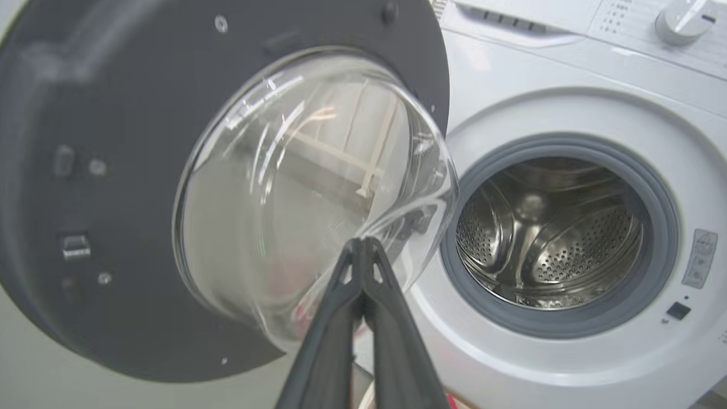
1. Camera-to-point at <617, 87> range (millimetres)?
~373 mm
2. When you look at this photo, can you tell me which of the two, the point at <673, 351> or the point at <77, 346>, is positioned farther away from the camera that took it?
the point at <673, 351>
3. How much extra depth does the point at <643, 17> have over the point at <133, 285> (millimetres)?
~168 mm
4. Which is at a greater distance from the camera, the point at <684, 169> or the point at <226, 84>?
the point at <684, 169>
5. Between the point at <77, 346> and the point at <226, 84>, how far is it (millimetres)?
~185 mm
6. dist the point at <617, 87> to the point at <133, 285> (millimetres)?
~574 mm
